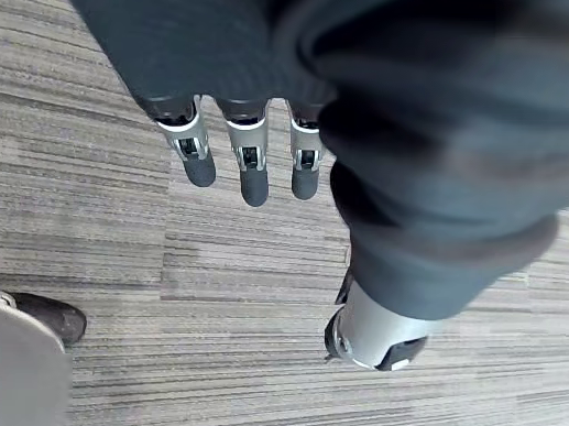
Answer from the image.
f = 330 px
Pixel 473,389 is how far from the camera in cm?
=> about 75.9 centimetres
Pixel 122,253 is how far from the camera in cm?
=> about 54.0 centimetres
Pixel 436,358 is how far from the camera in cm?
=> about 73.6 centimetres
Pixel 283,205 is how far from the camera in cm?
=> about 65.3 centimetres
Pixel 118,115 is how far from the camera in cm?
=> about 57.4 centimetres
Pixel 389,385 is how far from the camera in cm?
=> about 68.0 centimetres
